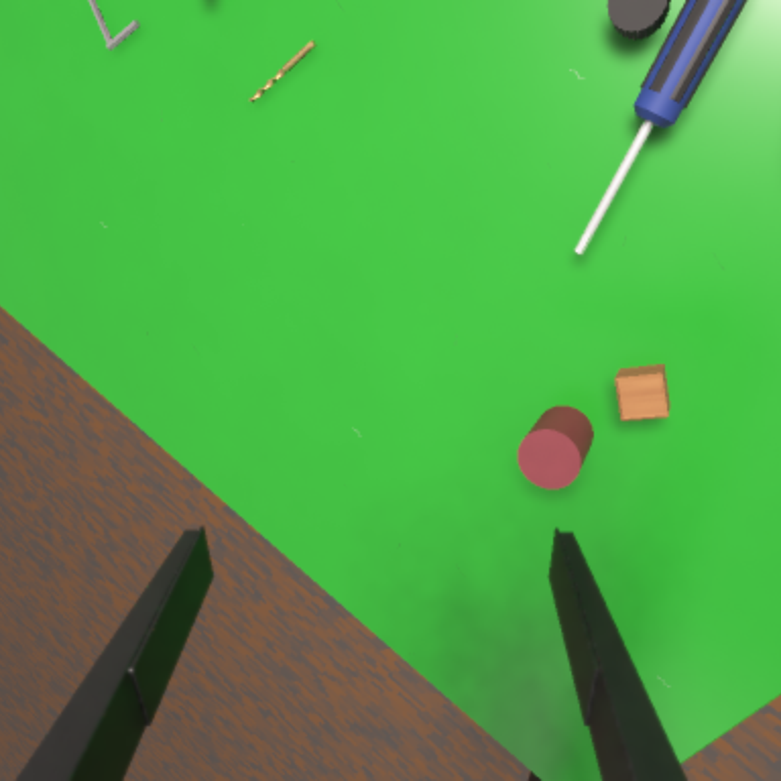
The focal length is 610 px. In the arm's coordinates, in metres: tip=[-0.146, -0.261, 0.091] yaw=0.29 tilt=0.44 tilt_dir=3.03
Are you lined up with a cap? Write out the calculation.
Cap: at (637, 17)
Spot straight below the gripper: (552, 364)
Gap right in the picture ≈ 0.027 m
Gap up in the picture ≈ 0.151 m
Picture right, in the arm's axes = (cos(yaw), sin(yaw)) = (cos(0.29), sin(0.29)) = (0.958, 0.286)
Picture up, in the arm's axes = (-sin(yaw), cos(yaw)) = (-0.286, 0.958)
Move = gap right * picture right + gap up * picture up = 0.027 * (0.958, 0.286) + 0.151 * (-0.286, 0.958) = (-0.017, 0.152) m
New position = tip + move = (-0.146, -0.261) + (-0.017, 0.152) = (-0.163, -0.109) m
Length of the move = sqrt((-0.017)^2 + 0.152^2) = 0.153 m
Lined up (within 0.02 m)? 0.153 >= 0.02, so no
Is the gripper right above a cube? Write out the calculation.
Cube: at (643, 393)
Spot straight below the gripper: (552, 364)
Gap right in the picture ≈ 0.047 m
Gap up in the picture ≈ -0.003 m
Picture right, in the arm's axes = (cos(yaw), sin(yaw)) = (cos(0.29), sin(0.29)) = (0.958, 0.286)
Picture up, in the arm's axes = (-sin(yaw), cos(yaw)) = (-0.286, 0.958)
Move = gap right * picture right + gap up * picture up = 0.047 * (0.958, 0.286) + (-0.003) * (-0.286, 0.958) = (0.046, 0.011) m
New position = tip + move = (-0.146, -0.261) + (0.046, 0.011) = (-0.100, -0.250) m
Length of the move = sqrt(0.046^2 + 0.011^2) = 0.047 m
Lined up (within 0.02 m)? 0.047 >= 0.02, so no
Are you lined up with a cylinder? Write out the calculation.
Cylinder: at (556, 448)
Spot straight below the gripper: (552, 364)
Gap right in the picture ≈ 0.012 m
Gap up in the picture ≈ -0.030 m
Picture right, in the arm's axes = (cos(yaw), sin(yaw)) = (cos(0.29), sin(0.29)) = (0.958, 0.286)
Picture up, in the arm's axes = (-sin(yaw), cos(yaw)) = (-0.286, 0.958)
Move = gap right * picture right + gap up * picture up = 0.012 * (0.958, 0.286) + (-0.030) * (-0.286, 0.958) = (0.020, -0.025) m
New position = tip + move = (-0.146, -0.261) + (0.020, -0.025) = (-0.126, -0.286) m
Length of the move = sqrt(0.020^2 + (-0.025)^2) = 0.032 m
Lined up (within 0.02 m)? 0.032 >= 0.02, so no
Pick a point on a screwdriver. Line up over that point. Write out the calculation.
Screwdriver: at (672, 82)
Spot straight below the gripper: (552, 364)
Gap right in the picture ≈ 0.044 m
Gap up in the picture ≈ 0.126 m
Picture right, in the arm's axes = (cos(yaw), sin(yaw)) = (cos(0.29), sin(0.29)) = (0.958, 0.286)
Picture up, in the arm's axes = (-sin(yaw), cos(yaw)) = (-0.286, 0.958)
Move = gap right * picture right + gap up * picture up = 0.044 * (0.958, 0.286) + 0.126 * (-0.286, 0.958) = (0.006, 0.133) m
New position = tip + move = (-0.146, -0.261) + (0.006, 0.133) = (-0.140, -0.128) m
Length of the move = sqrt(0.006^2 + 0.133^2) = 0.133 m
Lined up before moving (within 0.02 m)? 0.133 >= 0.02, so no
